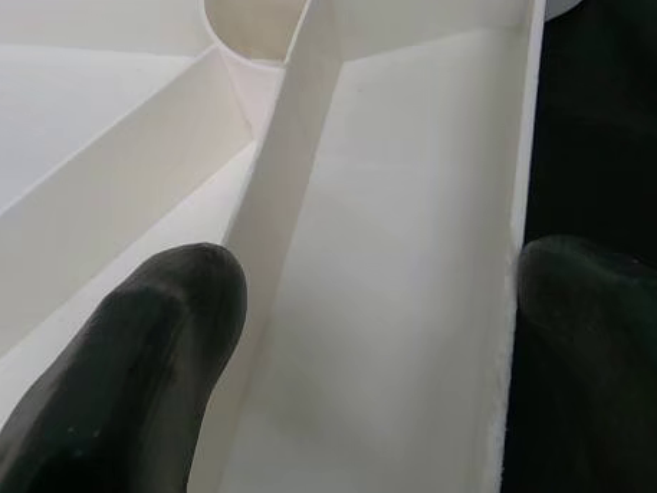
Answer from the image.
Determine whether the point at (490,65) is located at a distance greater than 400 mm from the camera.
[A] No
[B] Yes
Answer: [A] No
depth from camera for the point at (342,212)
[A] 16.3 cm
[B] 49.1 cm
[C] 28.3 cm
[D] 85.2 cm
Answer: [A] 16.3 cm
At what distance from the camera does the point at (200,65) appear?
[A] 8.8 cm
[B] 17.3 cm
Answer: [B] 17.3 cm
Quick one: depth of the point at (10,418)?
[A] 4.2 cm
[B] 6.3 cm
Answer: [B] 6.3 cm
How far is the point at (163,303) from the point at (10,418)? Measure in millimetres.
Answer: 20 mm
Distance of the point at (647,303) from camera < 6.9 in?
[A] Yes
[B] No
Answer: [A] Yes
